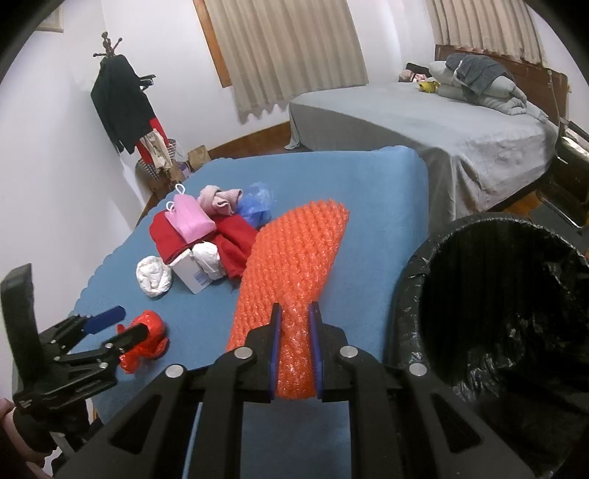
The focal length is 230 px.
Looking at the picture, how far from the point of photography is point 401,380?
2.48 inches

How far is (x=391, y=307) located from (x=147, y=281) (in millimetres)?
287

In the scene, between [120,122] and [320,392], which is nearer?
[320,392]

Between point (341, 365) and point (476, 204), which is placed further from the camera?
point (476, 204)

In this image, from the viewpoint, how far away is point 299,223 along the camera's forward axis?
0.550 ft

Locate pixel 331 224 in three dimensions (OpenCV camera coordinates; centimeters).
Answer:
(2.5, -1.8, 15.8)

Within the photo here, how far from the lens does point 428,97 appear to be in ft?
3.653

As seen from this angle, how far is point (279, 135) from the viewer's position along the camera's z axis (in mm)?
2346

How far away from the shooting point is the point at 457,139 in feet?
1.741

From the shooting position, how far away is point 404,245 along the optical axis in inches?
9.43

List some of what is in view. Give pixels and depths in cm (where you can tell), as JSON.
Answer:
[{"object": "orange wrap", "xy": [290, 265], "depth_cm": 14.1}, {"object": "bin liner", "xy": [515, 313]}]

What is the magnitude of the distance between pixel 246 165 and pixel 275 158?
82mm

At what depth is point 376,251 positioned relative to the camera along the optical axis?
24.2cm

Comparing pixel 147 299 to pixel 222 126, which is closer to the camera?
pixel 147 299

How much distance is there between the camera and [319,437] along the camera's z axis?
126mm

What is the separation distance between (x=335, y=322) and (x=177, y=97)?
8.578 ft

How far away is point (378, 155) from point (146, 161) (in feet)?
5.469

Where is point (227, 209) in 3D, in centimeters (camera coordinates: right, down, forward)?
(-8.2, -5.1, 26.4)
